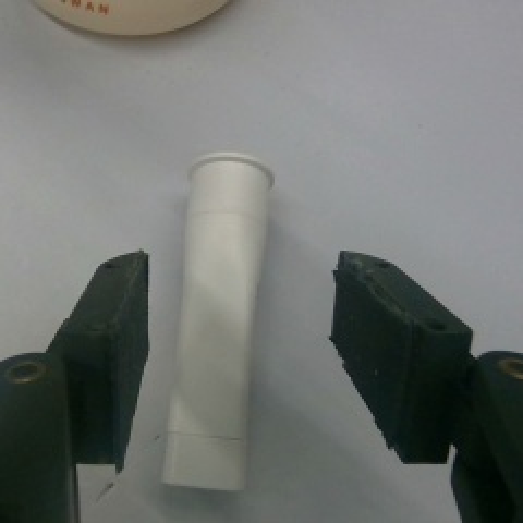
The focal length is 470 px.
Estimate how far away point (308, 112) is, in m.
0.174
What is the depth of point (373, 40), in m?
0.189
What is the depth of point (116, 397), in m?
0.069
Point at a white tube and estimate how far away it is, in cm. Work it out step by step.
Location: (229, 179)
Edge pixels: (203, 486), (232, 153)
Size in the image = √((232 − 203)² + (486 − 153)²) = 334 px
True size ≈ 8.8 cm
Depth = focal length × true size ÷ size in the image = 470 × 8.8 ÷ 334 = 12.4 cm
